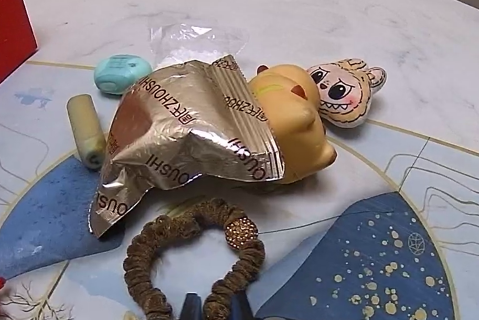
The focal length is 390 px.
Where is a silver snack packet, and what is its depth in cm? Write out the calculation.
Pixel: (193, 119)
Edges: (104, 161), (261, 111)
Span in pixels = √((261 − 104)² + (161 − 111)²) = 165 px
Actual span ≈ 7.6 cm
Distance from the camera = focal length × actual span ÷ span in pixels = 390 × 7.6 ÷ 165 = 18.0 cm
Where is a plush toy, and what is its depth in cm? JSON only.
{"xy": [348, 85], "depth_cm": 21.6}
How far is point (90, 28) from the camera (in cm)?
30.7
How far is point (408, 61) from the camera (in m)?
0.282
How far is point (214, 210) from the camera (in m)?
0.189
